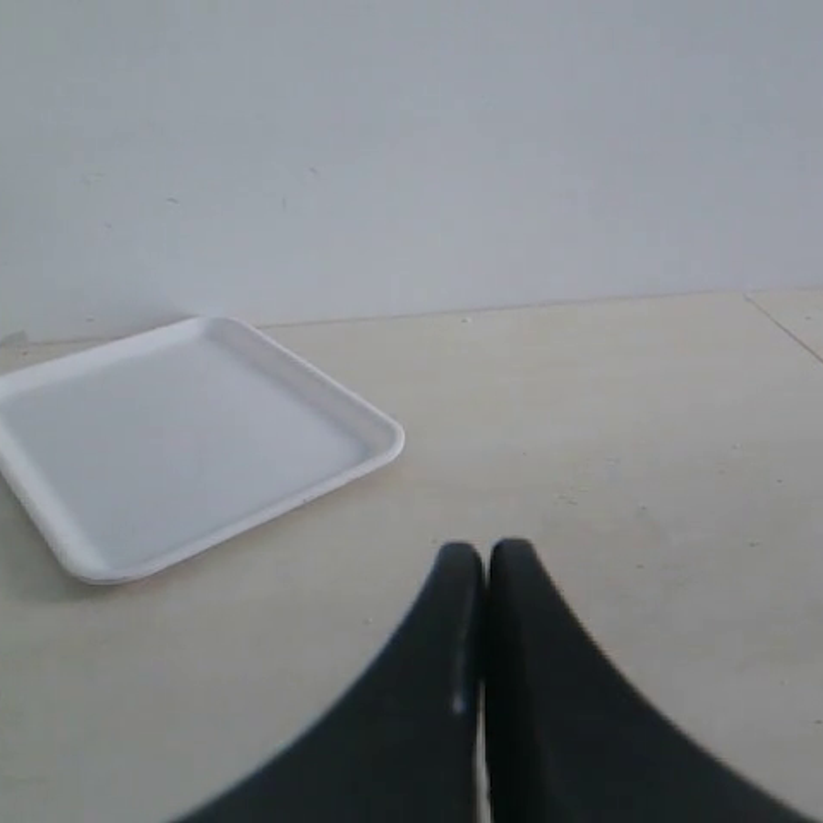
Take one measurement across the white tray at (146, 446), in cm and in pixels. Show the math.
Physical size ≈ 19.6 cm
Edge pixels: (23, 500), (310, 365)
Apparent size = √((310 − 23)² + (500 − 365)²) = 317 px
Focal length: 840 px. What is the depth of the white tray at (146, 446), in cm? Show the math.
Distance from the camera = focal length × physical size ÷ apparent size = 840 × 19.6 ÷ 317 = 51.9 cm
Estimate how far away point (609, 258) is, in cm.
70.6
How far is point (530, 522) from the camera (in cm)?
45.9
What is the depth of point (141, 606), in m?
0.402
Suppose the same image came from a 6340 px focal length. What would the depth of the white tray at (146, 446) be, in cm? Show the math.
Distance from the camera = focal length × physical size ÷ apparent size = 6340 × 19.6 ÷ 317 = 392.0 cm
